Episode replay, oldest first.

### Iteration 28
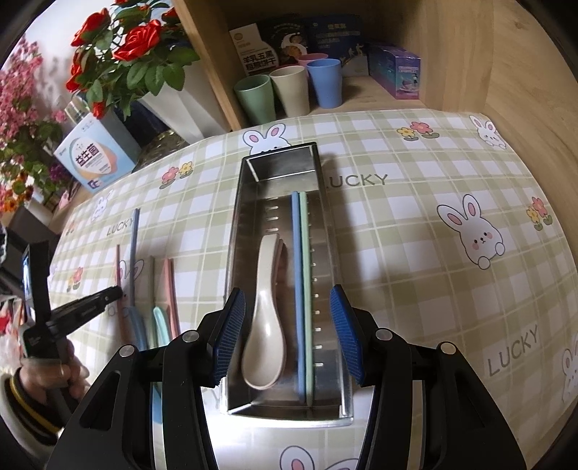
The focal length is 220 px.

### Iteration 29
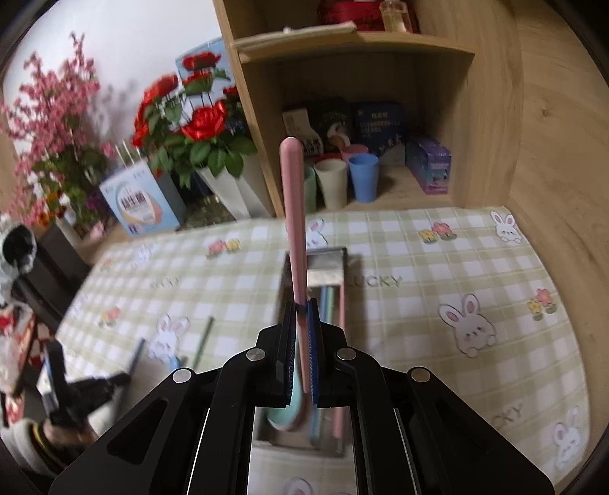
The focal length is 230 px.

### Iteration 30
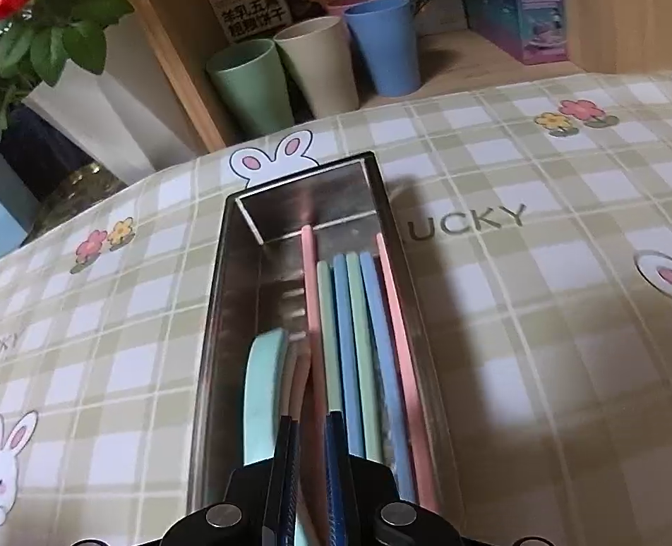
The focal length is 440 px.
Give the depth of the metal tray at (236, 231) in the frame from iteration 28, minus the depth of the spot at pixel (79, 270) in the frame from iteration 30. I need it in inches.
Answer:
-5.7 inches
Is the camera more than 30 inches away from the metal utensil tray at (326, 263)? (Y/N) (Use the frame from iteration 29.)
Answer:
N
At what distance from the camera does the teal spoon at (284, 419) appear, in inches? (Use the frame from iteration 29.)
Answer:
Around 8.0 inches
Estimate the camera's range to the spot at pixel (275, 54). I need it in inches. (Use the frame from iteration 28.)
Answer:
Around 15.6 inches
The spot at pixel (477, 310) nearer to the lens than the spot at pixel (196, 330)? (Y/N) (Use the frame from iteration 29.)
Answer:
Y
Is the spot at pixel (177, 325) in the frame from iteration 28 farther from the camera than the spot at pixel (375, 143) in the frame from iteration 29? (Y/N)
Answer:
N
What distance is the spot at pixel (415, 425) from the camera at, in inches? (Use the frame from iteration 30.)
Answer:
Around 6.8 inches
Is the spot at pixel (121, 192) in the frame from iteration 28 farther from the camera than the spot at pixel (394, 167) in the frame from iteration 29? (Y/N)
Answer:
N
